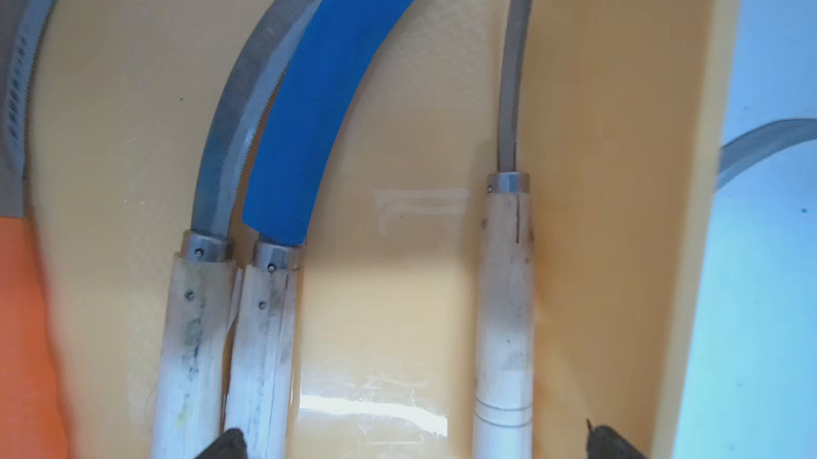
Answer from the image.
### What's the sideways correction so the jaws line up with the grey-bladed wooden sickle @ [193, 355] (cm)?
7.1 centimetres to the left.

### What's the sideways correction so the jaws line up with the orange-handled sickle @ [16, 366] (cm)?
13.6 centimetres to the left.

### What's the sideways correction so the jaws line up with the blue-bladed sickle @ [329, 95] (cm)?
2.1 centimetres to the left.

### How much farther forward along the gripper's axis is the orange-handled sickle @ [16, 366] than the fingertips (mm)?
31 millimetres.

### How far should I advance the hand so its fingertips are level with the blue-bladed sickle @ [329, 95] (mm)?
72 millimetres.

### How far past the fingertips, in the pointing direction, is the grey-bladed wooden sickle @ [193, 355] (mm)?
33 millimetres.

